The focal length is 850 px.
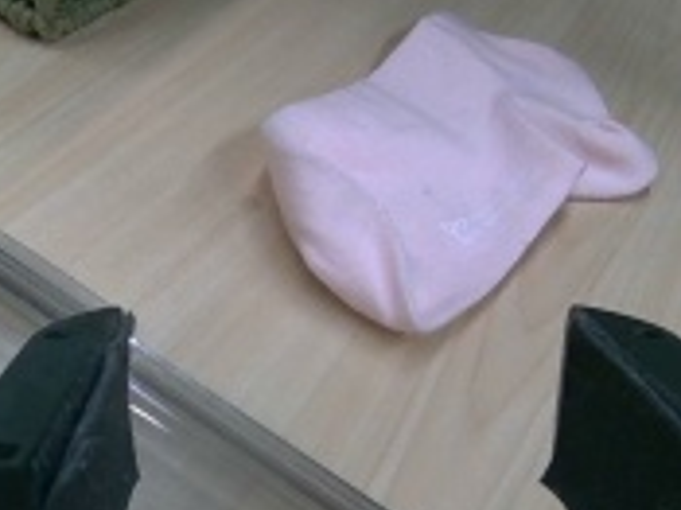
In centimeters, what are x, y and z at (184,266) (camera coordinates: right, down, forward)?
(-3.8, 0.3, 20.5)

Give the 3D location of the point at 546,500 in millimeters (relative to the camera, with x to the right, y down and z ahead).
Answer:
(47, 57, 196)

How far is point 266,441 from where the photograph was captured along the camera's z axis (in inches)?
6.83

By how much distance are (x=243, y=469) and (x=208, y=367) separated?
27 mm

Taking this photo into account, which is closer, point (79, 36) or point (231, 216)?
point (231, 216)

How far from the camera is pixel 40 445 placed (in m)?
0.068

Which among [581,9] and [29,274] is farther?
[581,9]

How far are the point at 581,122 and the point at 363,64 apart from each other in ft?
0.252

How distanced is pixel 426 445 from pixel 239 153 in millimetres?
98

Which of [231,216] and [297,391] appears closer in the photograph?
[297,391]

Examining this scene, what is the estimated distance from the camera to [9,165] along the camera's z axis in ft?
0.679

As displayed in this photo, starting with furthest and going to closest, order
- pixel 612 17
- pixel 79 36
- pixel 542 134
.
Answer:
pixel 612 17
pixel 542 134
pixel 79 36

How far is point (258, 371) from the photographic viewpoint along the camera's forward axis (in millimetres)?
192

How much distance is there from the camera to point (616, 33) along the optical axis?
37.9 centimetres

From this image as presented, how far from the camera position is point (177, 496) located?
161mm

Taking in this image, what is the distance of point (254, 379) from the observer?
190 mm

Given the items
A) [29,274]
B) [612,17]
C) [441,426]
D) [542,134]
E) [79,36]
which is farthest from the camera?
[612,17]

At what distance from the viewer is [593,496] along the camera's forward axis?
3.80 inches

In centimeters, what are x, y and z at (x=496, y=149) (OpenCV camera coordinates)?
(5.0, -3.4, 28.2)

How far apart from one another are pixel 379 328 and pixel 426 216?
1.80 inches

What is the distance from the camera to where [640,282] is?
0.266m

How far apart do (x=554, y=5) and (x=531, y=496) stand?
0.812 feet

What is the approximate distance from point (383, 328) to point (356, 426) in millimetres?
32
